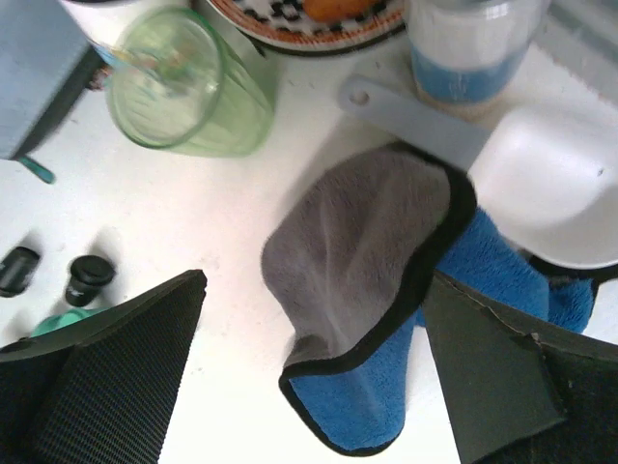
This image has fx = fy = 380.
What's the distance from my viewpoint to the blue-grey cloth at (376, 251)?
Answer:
I'd say 17.9 centimeters.
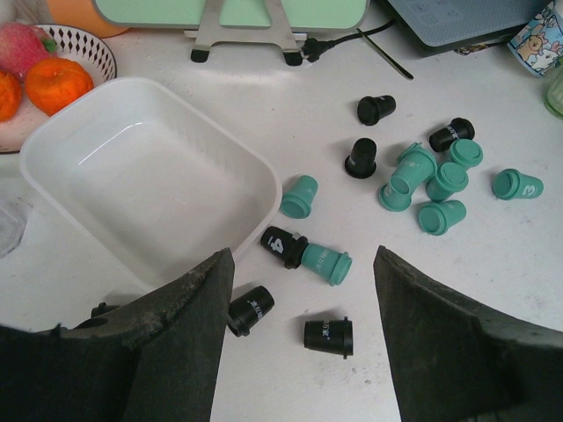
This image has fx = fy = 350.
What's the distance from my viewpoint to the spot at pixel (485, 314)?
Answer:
I'd say 7.4 centimeters.
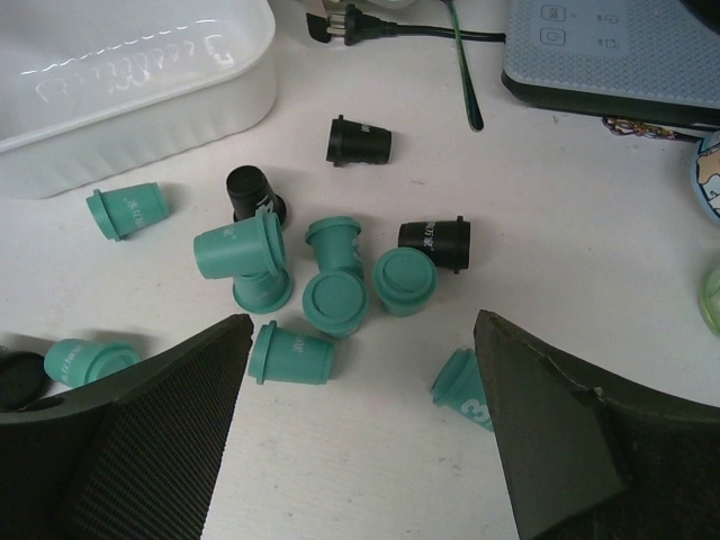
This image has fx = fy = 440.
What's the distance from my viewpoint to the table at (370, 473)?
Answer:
I'd say 24.0 centimeters.
